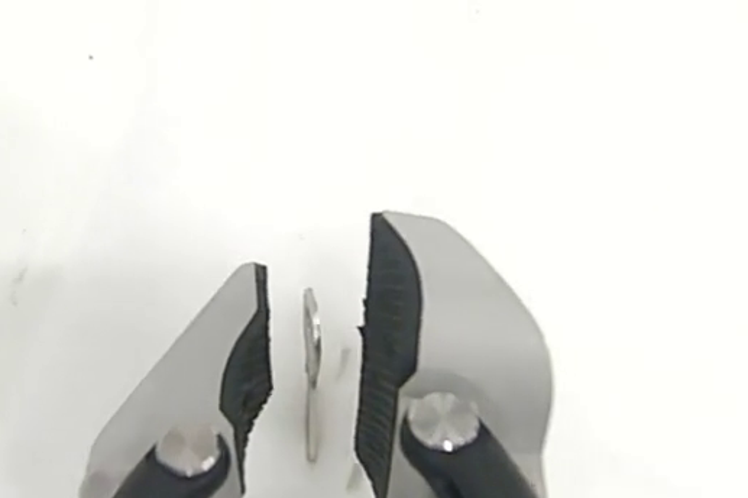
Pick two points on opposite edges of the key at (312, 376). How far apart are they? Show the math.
True size ≈ 3.7 cm
Edges: (312, 290), (312, 462)
Size in pixels = 462 - 290 = 172 px
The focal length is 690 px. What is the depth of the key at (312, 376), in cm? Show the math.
Distance from the camera = focal length × true size / size in pixels = 690 × 3.7 / 172 = 14.8 cm
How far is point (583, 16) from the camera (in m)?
0.155
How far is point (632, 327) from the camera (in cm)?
15.0
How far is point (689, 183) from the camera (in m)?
0.152
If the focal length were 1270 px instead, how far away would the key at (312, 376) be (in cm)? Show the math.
Distance from the camera = focal length × true size / size in pixels = 1270 × 3.7 / 172 = 27.3 cm
